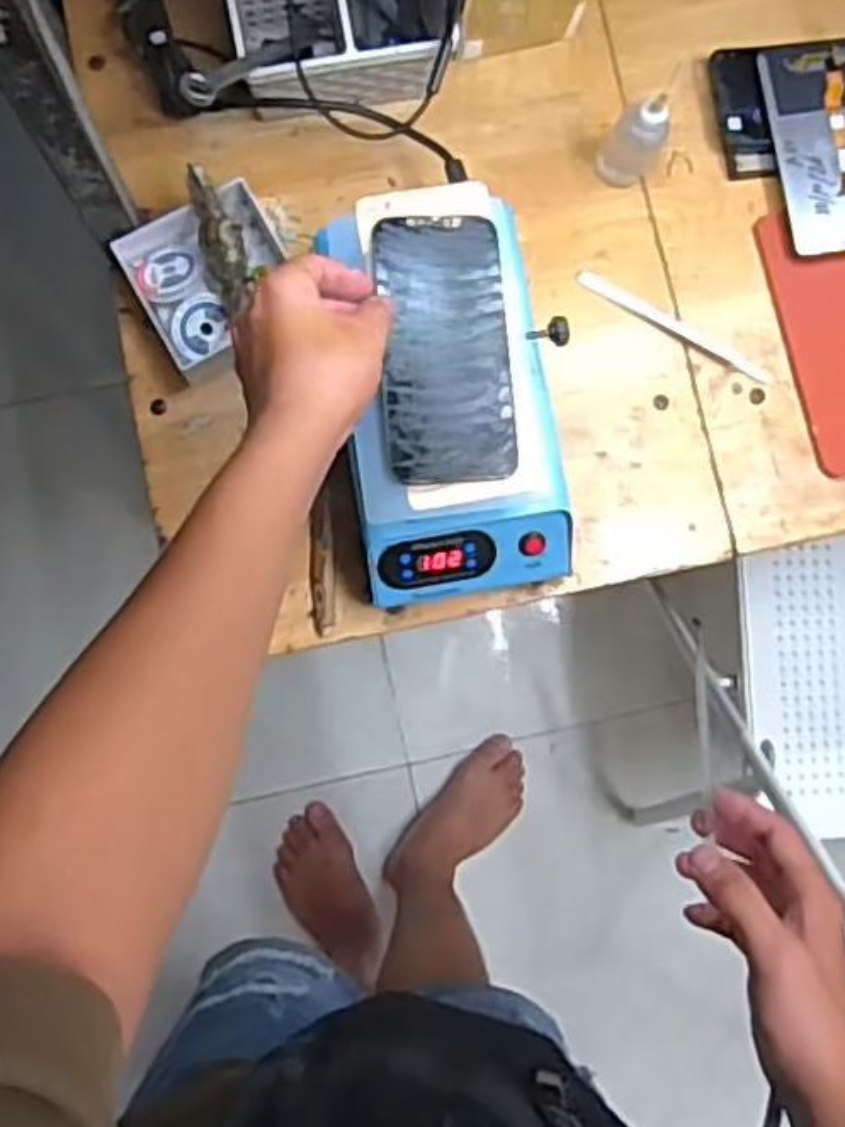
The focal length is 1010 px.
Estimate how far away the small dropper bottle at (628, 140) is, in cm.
71.0
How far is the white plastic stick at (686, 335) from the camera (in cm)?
75.4
